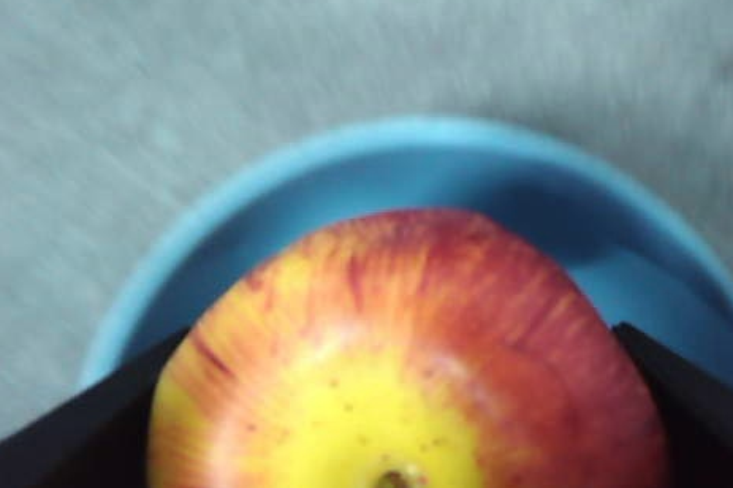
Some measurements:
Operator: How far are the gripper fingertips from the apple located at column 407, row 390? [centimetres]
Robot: 4.5
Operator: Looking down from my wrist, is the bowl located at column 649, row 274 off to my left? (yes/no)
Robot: no
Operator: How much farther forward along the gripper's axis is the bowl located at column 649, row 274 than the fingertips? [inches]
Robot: 0.8
